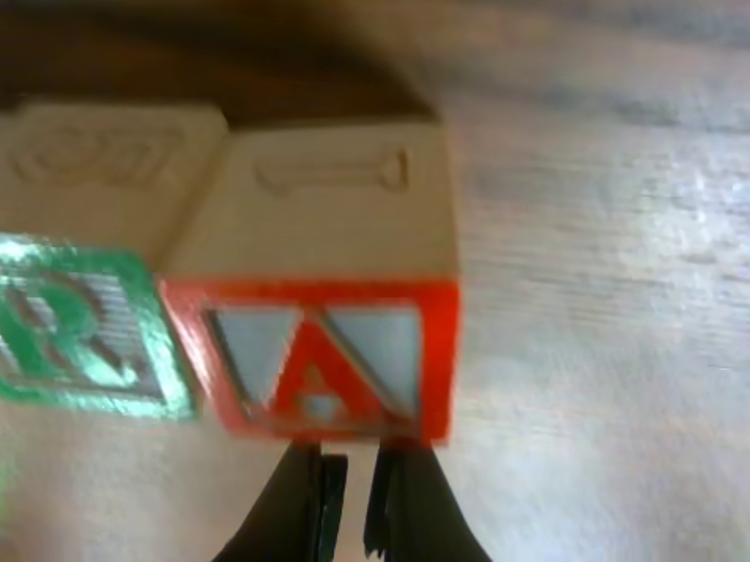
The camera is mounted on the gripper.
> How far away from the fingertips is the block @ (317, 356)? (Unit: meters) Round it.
0.05
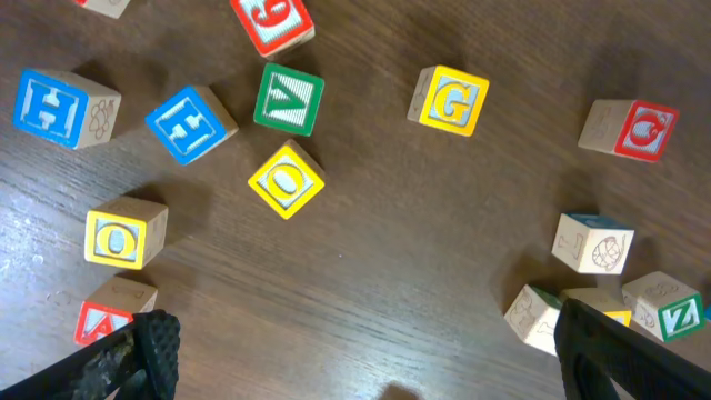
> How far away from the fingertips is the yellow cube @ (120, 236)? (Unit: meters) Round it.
0.16
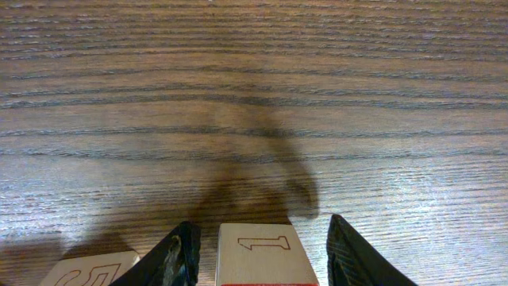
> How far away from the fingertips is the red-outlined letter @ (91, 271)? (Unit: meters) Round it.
0.06
